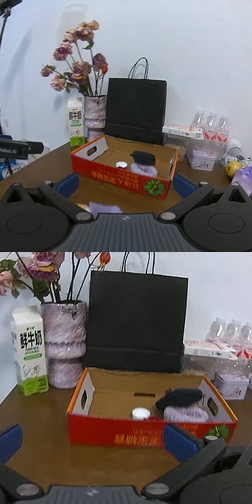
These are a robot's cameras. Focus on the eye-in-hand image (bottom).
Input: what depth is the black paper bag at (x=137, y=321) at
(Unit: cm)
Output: Depth: 54.6 centimetres.
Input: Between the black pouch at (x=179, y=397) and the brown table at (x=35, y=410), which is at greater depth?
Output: I'd go with the brown table.
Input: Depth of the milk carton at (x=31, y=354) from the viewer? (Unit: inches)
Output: Close to 21.8 inches.
